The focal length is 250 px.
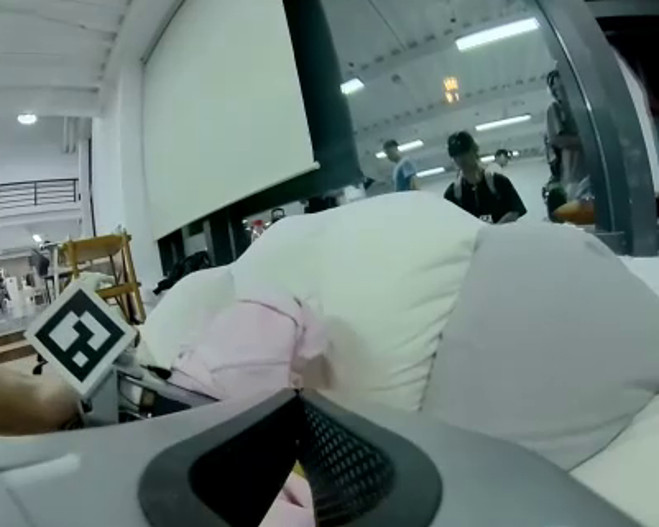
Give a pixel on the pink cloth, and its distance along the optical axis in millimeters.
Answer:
[247, 345], 209 millimeters

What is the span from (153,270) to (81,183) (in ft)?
18.510

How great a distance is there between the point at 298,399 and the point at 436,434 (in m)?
0.054

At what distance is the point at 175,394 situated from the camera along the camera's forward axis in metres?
0.171

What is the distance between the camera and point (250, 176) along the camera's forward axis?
0.933m

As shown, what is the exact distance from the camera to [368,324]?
0.294m

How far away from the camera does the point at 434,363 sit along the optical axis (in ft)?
0.829

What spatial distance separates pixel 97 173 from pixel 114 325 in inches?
143.62

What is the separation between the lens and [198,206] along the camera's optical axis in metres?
1.203

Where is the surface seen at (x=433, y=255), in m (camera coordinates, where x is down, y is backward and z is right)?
(-0.010, -0.285, 0.121)

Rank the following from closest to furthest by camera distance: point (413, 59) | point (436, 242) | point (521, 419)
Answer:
point (521, 419), point (436, 242), point (413, 59)

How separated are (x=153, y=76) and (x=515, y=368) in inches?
101.89

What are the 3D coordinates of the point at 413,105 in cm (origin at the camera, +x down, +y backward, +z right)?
(-271.9, -388.8, 147.8)

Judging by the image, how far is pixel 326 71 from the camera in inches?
40.26

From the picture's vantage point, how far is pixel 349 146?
3.461 ft

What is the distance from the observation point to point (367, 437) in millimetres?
62

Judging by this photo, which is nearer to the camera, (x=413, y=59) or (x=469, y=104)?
(x=413, y=59)

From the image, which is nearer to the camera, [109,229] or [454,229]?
[454,229]
